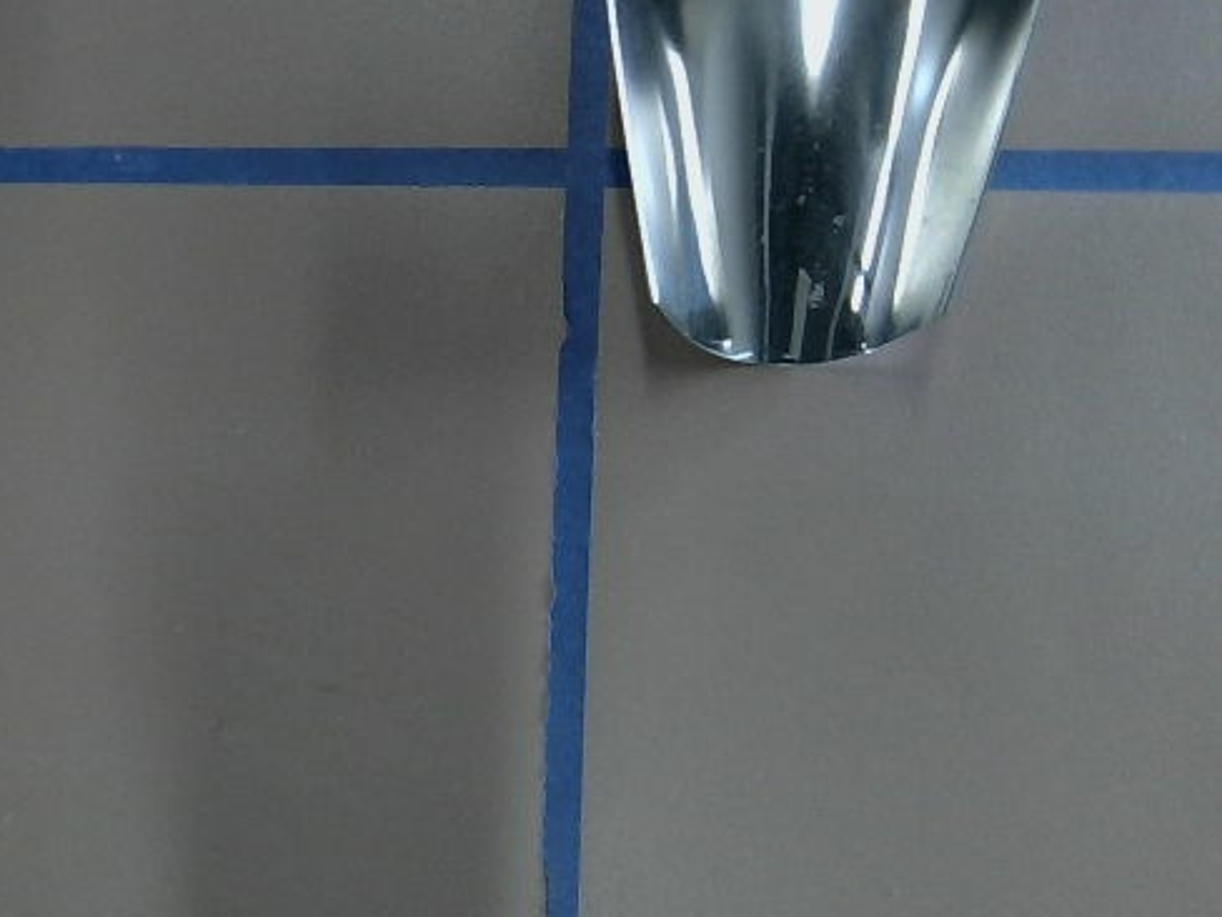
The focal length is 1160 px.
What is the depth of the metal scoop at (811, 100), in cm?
26.4
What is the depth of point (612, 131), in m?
0.30
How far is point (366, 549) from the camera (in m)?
0.31
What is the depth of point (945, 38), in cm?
26.4
